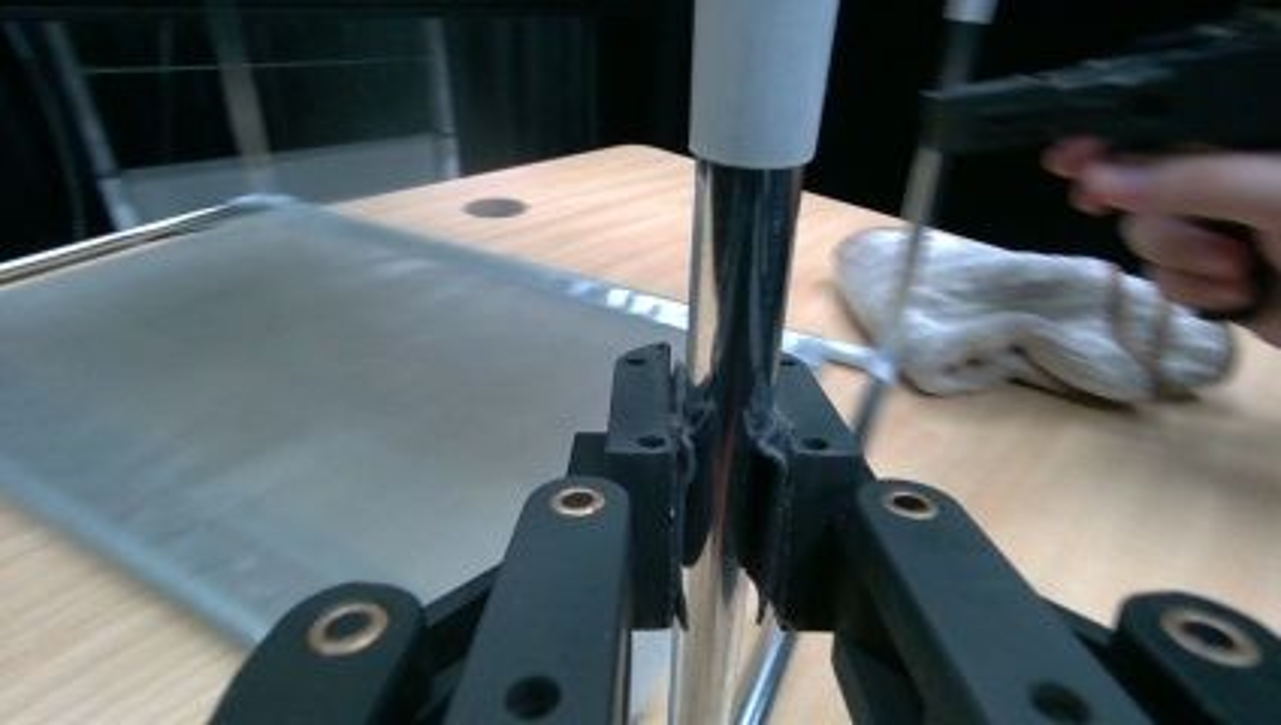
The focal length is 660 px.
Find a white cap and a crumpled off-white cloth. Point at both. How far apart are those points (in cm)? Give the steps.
White cap: pixel (762, 77), depth ≈ 6.4 cm
Crumpled off-white cloth: pixel (1025, 318), depth ≈ 33.8 cm
Gap in the image plane ≈ 18.7 cm
Depth gap = 33.8 - 6.4 = 27.4 cm
Straight-line distance = √(gap in the image plane² + depth gap²) = √(18.7² + 27.4²) = 33.2 cm
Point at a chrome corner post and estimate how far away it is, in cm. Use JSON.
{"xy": [735, 303], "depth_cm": 7.6}
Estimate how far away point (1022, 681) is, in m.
0.049
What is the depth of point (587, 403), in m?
0.310
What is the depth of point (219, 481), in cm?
25.4
